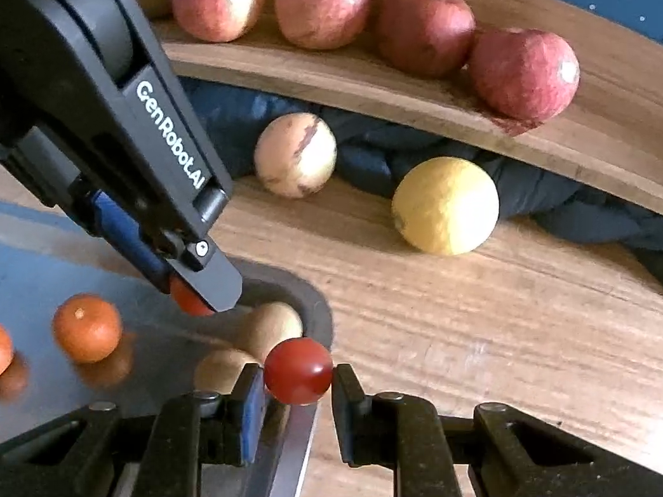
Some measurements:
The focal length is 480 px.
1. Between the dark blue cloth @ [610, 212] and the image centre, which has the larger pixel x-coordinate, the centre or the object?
the object
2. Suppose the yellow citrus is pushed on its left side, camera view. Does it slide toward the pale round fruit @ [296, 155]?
no
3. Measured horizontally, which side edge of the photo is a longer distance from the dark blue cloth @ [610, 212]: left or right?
left
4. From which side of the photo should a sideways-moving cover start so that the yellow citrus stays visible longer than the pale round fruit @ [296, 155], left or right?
left
